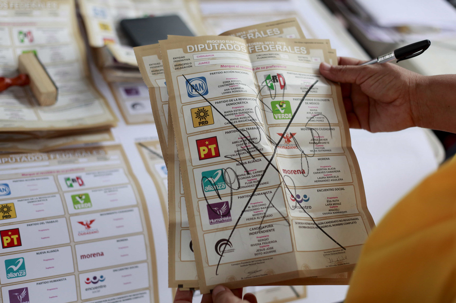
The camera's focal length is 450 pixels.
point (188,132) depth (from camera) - 46.8 cm
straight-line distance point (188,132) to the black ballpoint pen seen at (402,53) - 27.1 cm
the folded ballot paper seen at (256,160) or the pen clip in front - the folded ballot paper
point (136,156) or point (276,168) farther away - point (136,156)
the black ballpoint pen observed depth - 53.1 cm
